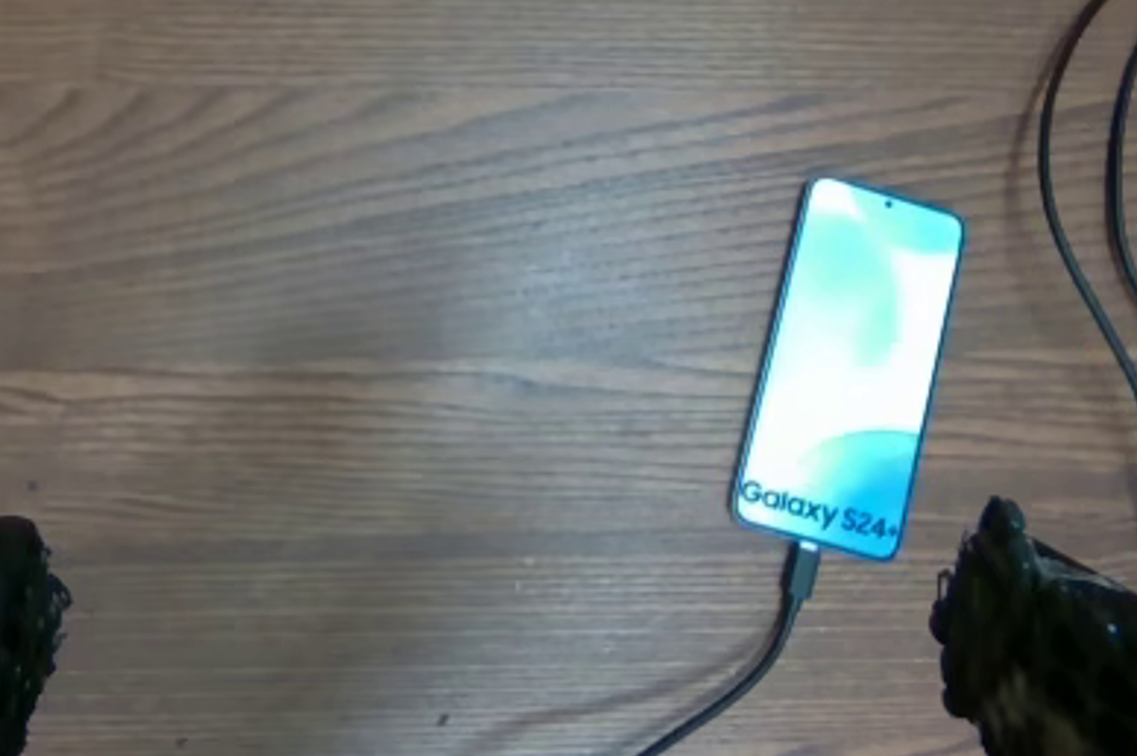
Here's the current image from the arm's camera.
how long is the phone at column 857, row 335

about 15.6 centimeters

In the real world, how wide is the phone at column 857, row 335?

about 7.3 centimeters

